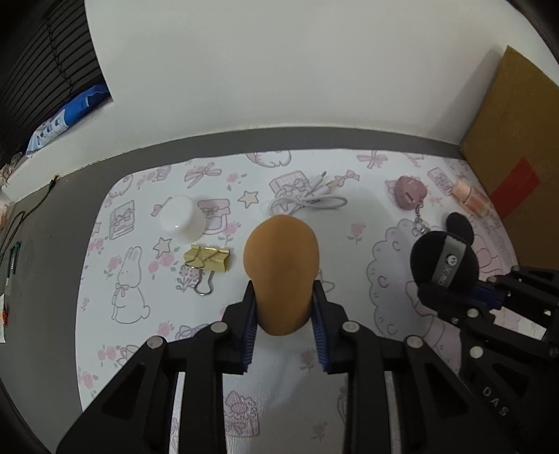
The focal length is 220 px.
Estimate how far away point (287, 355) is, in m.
0.125
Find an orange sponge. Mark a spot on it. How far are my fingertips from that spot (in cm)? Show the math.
Where the fingertips would meet: at (285, 287), depth ≈ 13.1 cm
Orange sponge: at (280, 257), depth ≈ 10.9 cm
Forward = object depth - fingertip depth = 10.9 - 13.1 = -2.2 cm
Right of the fingertips ≈ -0.2 cm
Down from the fingertips ≈ -2.1 cm
Distance = √(forward² + right² + down²) = √((-2.2)² + (-0.2)² + (-2.1)²) = 3.0 cm
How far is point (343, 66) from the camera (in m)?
0.173
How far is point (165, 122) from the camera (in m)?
0.209
